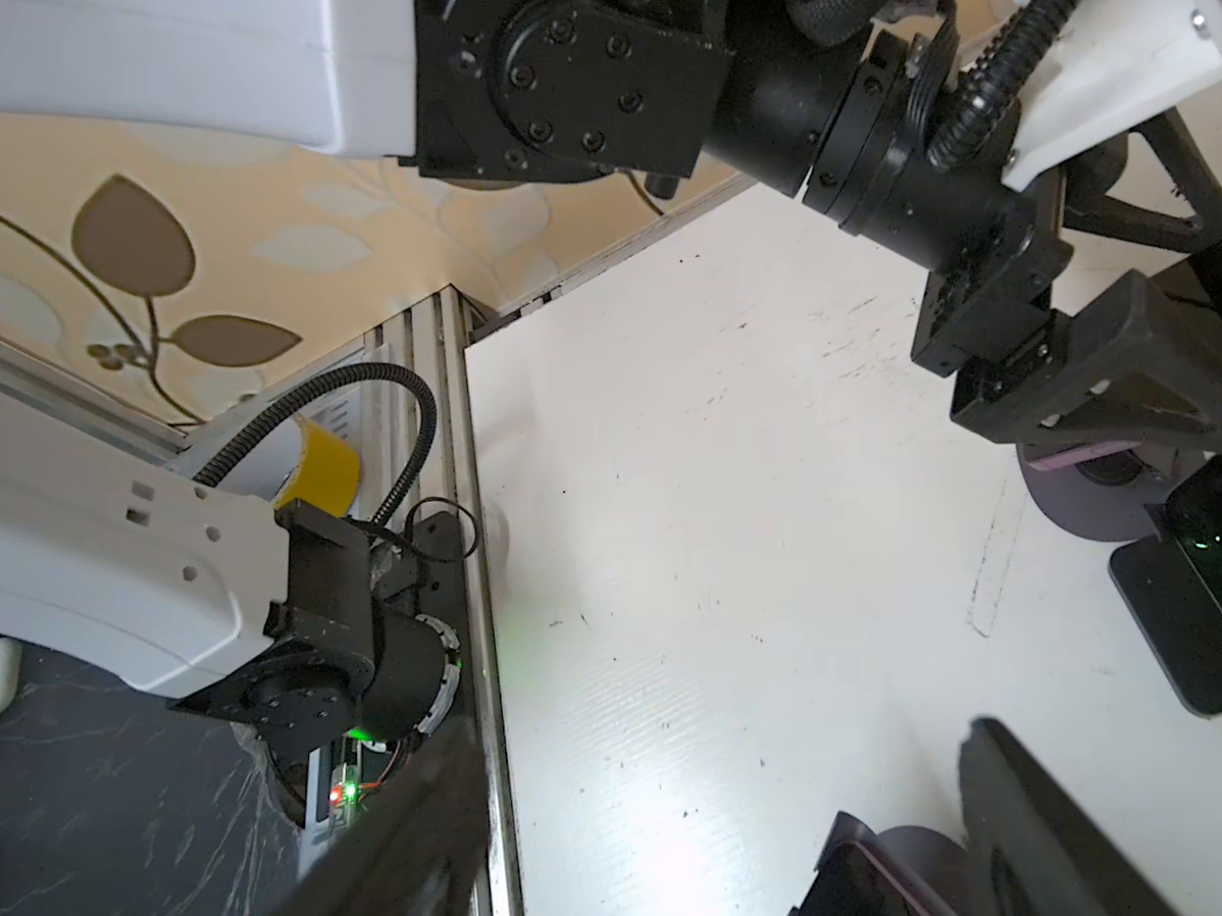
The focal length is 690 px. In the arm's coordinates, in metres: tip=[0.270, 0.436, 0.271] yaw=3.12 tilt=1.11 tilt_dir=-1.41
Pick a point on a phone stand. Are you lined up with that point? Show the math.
Phone stand: pixel (1085, 515)
Spot straight below the gripper: (914, 850)
Error right in the picture ≈ 0.101 m
Error up in the picture ≈ 0.127 m
Picture right, in the arm's axes = (cos(yaw), sin(yaw)) = (cos(3.12), sin(3.12)) = (-1.000, 0.022)
Picture up, in the arm's axes = (-sin(yaw), cos(yaw)) = (-0.022, -1.000)
Move = error right * picture right + error up * picture up = 0.101 * (-1.000, 0.022) + 0.127 * (-0.022, -1.000) = (-0.104, -0.125) m
New position = tip + move = (0.270, 0.436) + (-0.104, -0.125) = (0.166, 0.311) m
Length of the move = sqrt((-0.104)^2 + (-0.125)^2) = 0.163 m
Lined up (within 0.02 m)? 0.163 >= 0.02, so no
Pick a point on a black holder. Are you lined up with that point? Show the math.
Black holder: pixel (1202, 651)
Spot straight below the gripper: (914, 850)
Error right in the picture ≈ 0.130 m
Error up in the picture ≈ 0.066 m
Picture right, in the arm's axes = (cos(yaw), sin(yaw)) = (cos(3.12), sin(3.12)) = (-1.000, 0.022)
Picture up, in the arm's axes = (-sin(yaw), cos(yaw)) = (-0.022, -1.000)
Move = error right * picture right + error up * picture up = 0.130 * (-1.000, 0.022) + 0.066 * (-0.022, -1.000) = (-0.131, -0.063) m
New position = tip + move = (0.270, 0.436) + (-0.131, -0.063) = (0.139, 0.373) m
Length of the move = sqrt((-0.131)^2 + (-0.063)^2) = 0.145 m
Lined up (within 0.02 m)? 0.145 >= 0.02, so no
